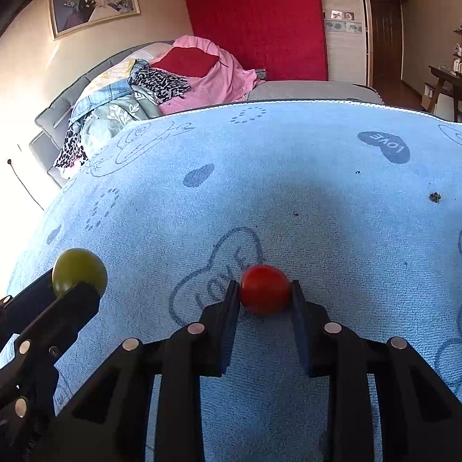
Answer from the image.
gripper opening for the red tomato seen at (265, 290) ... 3 centimeters.
